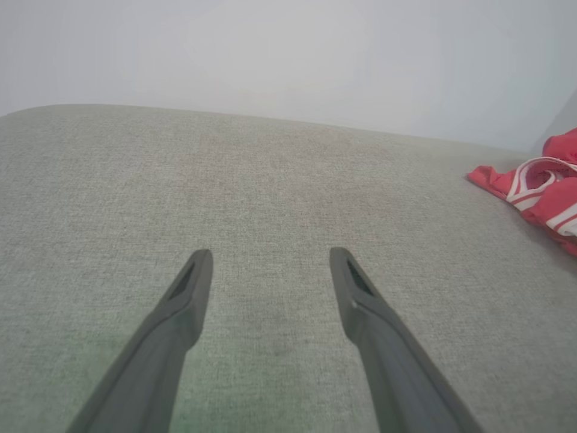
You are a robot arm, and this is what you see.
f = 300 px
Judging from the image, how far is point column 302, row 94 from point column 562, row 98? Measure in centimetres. 57.4 cm.
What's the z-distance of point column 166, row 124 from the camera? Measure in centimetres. 31.2 cm.
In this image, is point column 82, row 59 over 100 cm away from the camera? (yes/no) No.
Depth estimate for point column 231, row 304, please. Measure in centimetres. 16.5 cm.
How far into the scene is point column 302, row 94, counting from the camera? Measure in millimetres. 540 mm.
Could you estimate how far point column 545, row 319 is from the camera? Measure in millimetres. 193 mm.
